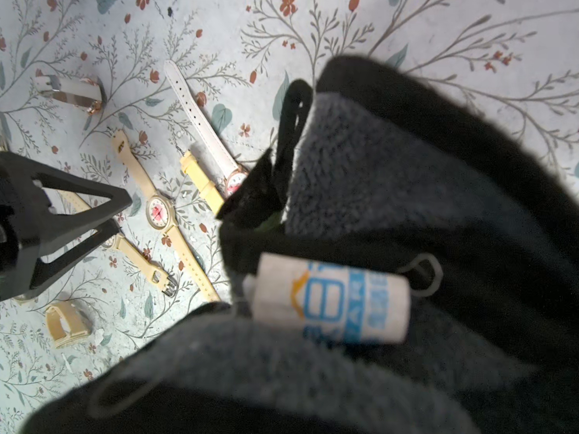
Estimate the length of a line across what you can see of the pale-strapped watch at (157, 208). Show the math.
Real size ≈ 16.3 cm
Endpoints: (118, 130), (195, 283)
Apparent size = √((195 - 118)² + (283 - 130)²) = 171 px
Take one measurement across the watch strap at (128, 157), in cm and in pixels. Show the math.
Real size ≈ 7.2 cm
Endpoints: (115, 133), (150, 197)
Apparent size = √((150 - 115)² + (197 - 133)²) = 73 px
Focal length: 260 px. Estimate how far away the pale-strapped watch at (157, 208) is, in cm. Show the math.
Distance = focal length × real size / apparent size = 260 × 16.3 / 171 = 24.8 cm
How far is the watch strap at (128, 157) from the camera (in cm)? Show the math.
Distance = focal length × real size / apparent size = 260 × 7.2 / 73 = 25.6 cm
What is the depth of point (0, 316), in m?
0.424
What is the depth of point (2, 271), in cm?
15.6
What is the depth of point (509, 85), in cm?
15.0
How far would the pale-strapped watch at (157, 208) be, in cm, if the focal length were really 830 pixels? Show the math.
Distance = focal length × real size / apparent size = 830 × 16.3 / 171 = 79.1 cm
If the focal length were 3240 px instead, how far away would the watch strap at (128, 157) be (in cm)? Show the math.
Distance = focal length × real size / apparent size = 3240 × 7.2 / 73 = 319.6 cm
